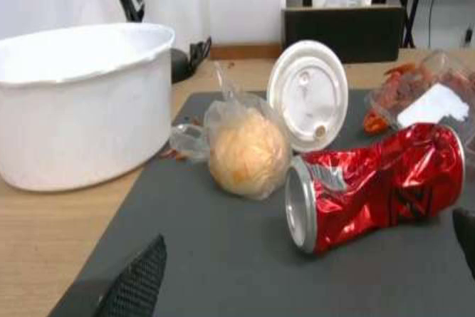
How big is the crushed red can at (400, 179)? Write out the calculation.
True size ≈ 13.9 cm
Edge pixels: (286, 210), (463, 162)
Size in the image = √((463 − 286)² + (210 − 162)²) = 183 px
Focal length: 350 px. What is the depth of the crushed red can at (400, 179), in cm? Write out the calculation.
Distance = focal length × true size ÷ size in the image = 350 × 13.9 ÷ 183 = 26.6 cm
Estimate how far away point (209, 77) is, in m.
0.636
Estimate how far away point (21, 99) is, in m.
0.294
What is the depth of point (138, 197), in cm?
33.7
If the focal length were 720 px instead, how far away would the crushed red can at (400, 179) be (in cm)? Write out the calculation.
Distance = focal length × true size ÷ size in the image = 720 × 13.9 ÷ 183 = 54.7 cm
